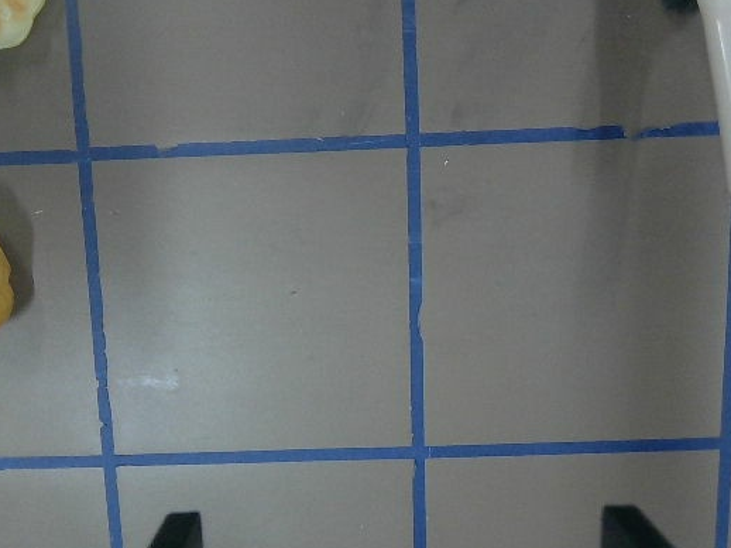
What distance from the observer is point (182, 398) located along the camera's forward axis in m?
0.508

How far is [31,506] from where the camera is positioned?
1.708ft

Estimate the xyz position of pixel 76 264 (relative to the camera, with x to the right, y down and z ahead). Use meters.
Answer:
(-0.221, -0.007, 0.495)

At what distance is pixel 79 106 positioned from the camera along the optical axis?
48.0cm

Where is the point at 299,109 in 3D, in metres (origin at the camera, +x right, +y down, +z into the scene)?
(-0.048, -0.120, 0.479)

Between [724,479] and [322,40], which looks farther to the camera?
[724,479]

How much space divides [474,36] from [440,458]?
319 millimetres

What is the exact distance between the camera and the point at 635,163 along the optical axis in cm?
48.2

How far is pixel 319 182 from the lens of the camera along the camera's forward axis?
486 mm

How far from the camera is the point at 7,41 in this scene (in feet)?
1.519

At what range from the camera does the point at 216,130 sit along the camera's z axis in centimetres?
48.1

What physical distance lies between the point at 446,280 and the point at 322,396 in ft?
0.431

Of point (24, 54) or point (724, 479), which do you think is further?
point (724, 479)

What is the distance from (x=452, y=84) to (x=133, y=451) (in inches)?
14.74

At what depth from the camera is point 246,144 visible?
0.483 meters

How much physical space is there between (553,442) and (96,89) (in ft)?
1.436

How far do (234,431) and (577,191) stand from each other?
32.0 cm

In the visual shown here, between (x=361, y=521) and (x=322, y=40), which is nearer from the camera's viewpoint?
(x=322, y=40)

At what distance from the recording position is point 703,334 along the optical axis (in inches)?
19.59

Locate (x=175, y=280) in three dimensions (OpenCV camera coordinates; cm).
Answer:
(-14.5, 0.5, 49.6)

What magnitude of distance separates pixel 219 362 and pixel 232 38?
9.50 inches
